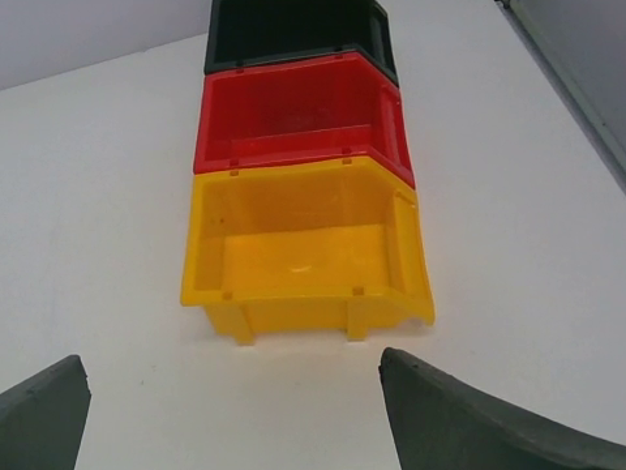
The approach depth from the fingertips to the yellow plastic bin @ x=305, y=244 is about 9.5 in.
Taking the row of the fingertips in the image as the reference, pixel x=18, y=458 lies below it.
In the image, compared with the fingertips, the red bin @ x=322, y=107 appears higher.
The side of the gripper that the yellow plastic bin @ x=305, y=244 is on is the right.
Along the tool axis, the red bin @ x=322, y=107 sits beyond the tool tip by 14.6 in.
